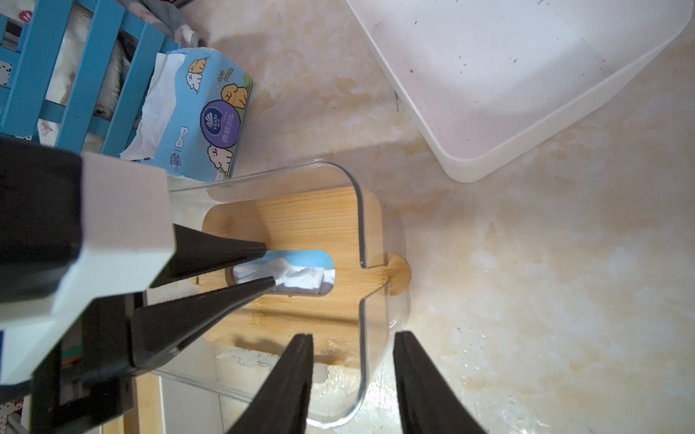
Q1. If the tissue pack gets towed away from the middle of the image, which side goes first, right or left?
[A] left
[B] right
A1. A

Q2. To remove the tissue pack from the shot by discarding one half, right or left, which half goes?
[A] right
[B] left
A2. B

